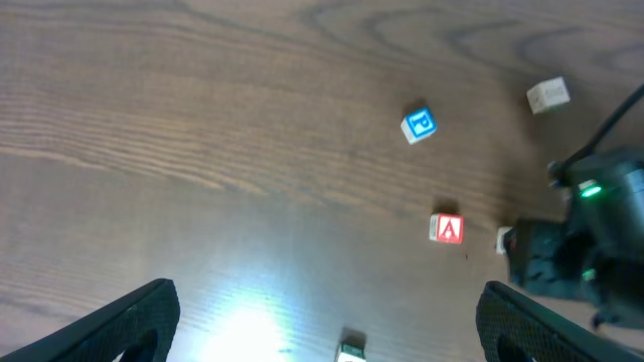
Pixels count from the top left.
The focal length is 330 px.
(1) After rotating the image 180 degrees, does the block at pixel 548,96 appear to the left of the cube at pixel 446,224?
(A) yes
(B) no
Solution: (A)
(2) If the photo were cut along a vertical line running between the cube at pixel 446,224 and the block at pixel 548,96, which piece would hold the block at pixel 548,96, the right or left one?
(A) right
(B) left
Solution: (A)
